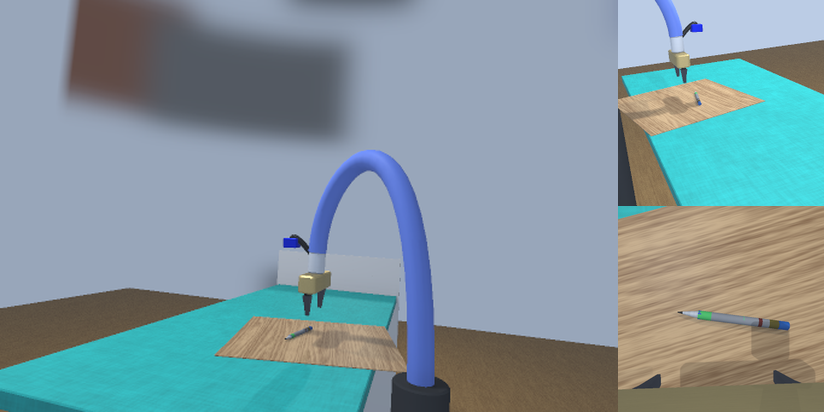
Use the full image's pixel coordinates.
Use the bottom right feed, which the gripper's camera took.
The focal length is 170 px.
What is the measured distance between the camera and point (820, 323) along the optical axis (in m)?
0.22

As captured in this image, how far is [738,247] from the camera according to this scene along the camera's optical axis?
20.7cm

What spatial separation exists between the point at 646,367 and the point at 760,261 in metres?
0.19

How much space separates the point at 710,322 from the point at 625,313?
101mm

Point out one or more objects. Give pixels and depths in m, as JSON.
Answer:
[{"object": "pen", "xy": [738, 320], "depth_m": 0.201}]

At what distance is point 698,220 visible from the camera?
0.668 feet

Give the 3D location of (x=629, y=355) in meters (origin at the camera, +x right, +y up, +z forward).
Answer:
(-0.109, -0.055, 0.206)

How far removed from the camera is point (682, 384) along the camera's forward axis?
211mm

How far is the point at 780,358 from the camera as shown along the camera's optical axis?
0.22 metres

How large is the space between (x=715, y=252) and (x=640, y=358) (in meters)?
0.15

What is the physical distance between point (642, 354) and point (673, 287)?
8.8cm

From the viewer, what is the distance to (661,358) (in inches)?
8.21

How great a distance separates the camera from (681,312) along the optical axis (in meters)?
0.20

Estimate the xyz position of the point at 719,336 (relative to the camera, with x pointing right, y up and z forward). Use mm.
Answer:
(-2, -33, 211)

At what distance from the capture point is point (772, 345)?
0.706 feet
